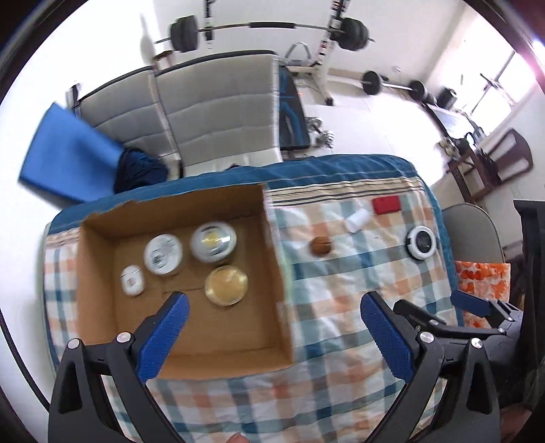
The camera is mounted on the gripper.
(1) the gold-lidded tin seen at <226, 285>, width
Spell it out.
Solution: Seven centimetres
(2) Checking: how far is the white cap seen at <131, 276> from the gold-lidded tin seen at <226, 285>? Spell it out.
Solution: Eighteen centimetres
